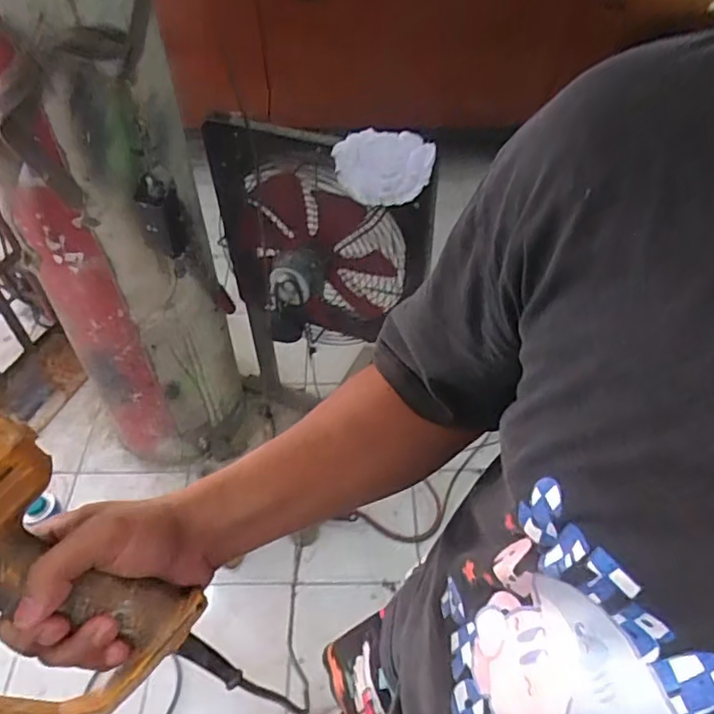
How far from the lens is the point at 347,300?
1.404 meters

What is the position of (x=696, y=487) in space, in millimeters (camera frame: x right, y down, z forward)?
(125, 48, 219)

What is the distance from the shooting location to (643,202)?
9.10 inches

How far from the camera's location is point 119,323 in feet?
4.148

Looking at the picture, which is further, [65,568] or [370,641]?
[370,641]

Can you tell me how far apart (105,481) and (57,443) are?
20.1 cm

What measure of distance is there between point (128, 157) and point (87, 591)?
0.874 metres

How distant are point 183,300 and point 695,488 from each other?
1203 millimetres

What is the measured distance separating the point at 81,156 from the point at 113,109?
105 millimetres

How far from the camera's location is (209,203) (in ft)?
8.145

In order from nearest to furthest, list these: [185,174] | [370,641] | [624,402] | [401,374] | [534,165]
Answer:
1. [624,402]
2. [534,165]
3. [401,374]
4. [370,641]
5. [185,174]

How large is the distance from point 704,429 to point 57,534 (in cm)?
34.1

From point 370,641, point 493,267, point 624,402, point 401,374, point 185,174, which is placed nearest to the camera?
point 624,402

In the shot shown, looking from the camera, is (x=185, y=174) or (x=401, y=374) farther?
(x=185, y=174)

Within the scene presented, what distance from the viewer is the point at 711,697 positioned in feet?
0.729

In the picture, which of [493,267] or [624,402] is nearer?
[624,402]

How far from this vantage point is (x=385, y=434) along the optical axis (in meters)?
0.424

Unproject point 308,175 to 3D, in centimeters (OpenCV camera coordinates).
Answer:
(-9.6, -36.1, 118.1)

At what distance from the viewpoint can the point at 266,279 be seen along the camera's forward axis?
4.428 ft

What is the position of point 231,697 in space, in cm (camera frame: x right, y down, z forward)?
(-27.1, 73.3, 128.0)

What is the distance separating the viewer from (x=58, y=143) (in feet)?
3.061

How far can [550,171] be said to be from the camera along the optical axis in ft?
0.858

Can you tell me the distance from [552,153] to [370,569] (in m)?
1.371
